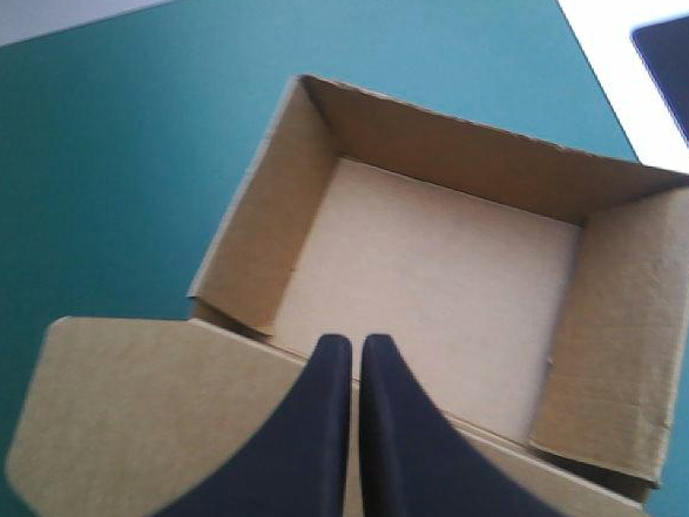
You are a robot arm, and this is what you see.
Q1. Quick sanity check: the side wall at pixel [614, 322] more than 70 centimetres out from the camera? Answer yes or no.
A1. No

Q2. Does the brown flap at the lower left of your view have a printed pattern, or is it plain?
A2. Plain, no printed pattern

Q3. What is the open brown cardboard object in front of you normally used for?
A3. Storing or shipping things

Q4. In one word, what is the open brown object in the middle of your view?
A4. Box

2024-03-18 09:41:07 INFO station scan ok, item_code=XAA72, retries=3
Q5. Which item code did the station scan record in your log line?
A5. XAA72

